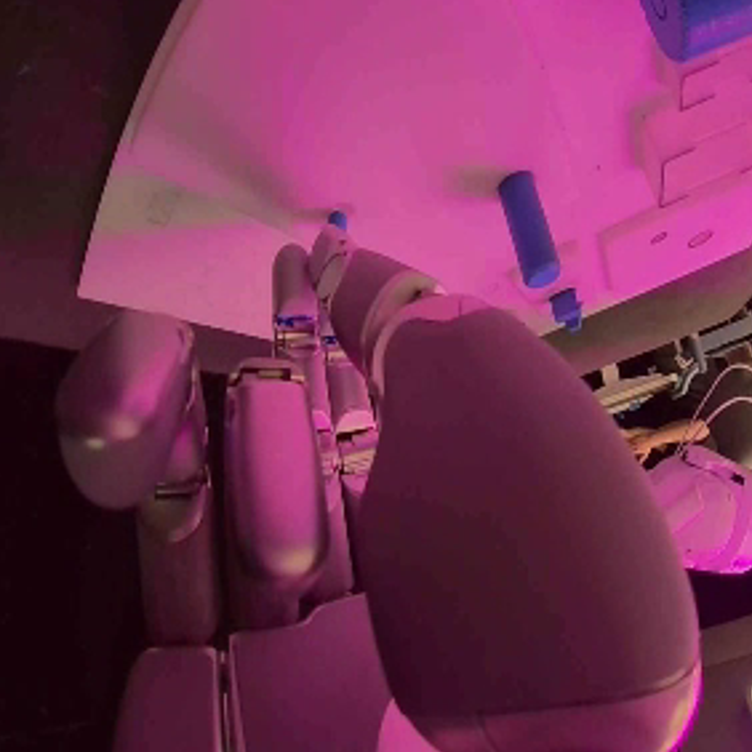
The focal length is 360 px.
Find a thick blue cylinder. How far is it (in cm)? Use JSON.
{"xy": [534, 246], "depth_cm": 12.8}
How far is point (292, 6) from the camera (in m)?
0.072
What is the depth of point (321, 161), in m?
0.121
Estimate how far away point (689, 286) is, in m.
0.345
